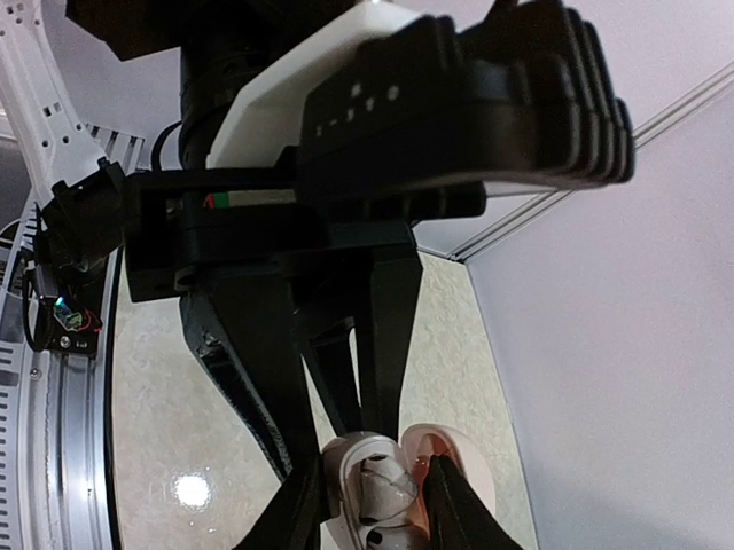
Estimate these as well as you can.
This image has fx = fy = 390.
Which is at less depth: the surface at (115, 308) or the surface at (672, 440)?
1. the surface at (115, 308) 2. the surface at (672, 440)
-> 1.
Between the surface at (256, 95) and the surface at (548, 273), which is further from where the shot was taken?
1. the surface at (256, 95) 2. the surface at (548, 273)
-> 2.
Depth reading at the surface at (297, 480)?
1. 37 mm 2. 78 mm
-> 2.
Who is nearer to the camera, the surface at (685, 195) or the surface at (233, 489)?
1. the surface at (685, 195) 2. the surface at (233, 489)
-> 2.
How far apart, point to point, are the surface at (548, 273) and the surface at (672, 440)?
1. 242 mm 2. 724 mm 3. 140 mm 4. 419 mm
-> 4.
